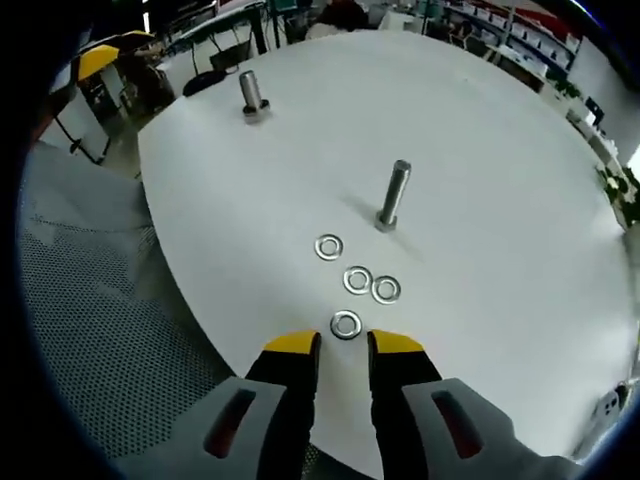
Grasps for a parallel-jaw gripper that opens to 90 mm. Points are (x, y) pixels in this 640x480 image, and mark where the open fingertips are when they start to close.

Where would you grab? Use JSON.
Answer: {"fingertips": [[351, 191], [431, 206]]}

